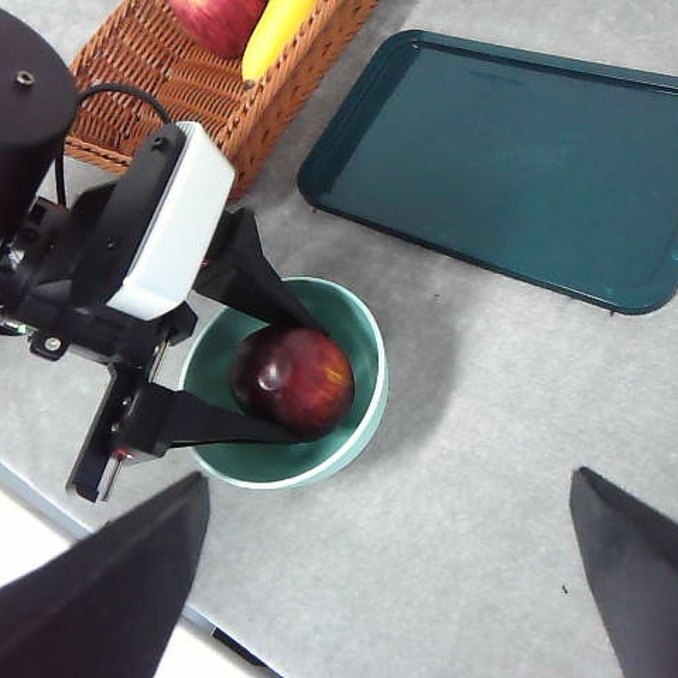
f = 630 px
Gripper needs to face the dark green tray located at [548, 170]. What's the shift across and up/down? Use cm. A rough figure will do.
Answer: Right 10 centimetres / up 2 centimetres.
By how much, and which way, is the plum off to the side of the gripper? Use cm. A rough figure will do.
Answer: Left 5 centimetres.
